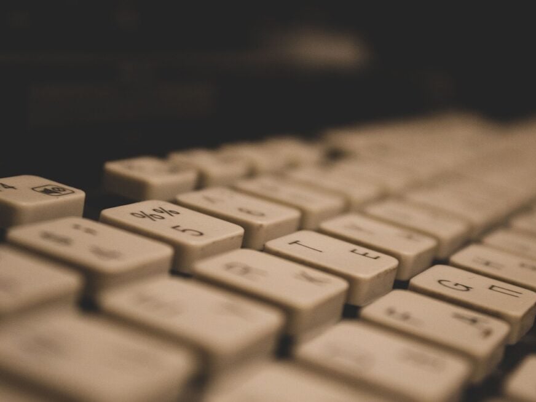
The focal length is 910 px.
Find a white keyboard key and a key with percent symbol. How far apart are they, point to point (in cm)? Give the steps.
White keyboard key: pixel (197, 318), depth ≈ 8.3 cm
Key with percent symbol: pixel (177, 229), depth ≈ 10.1 cm
Offset across the image ≈ 0.9 cm
Depth offset = 10.1 - 8.3 = 1.8 cm
Total distance = √(offset across the image² + depth offset²) = √(0.9² + 1.8²) = 2.0 cm
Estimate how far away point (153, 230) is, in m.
0.10
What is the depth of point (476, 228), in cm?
13.2
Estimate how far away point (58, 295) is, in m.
0.08
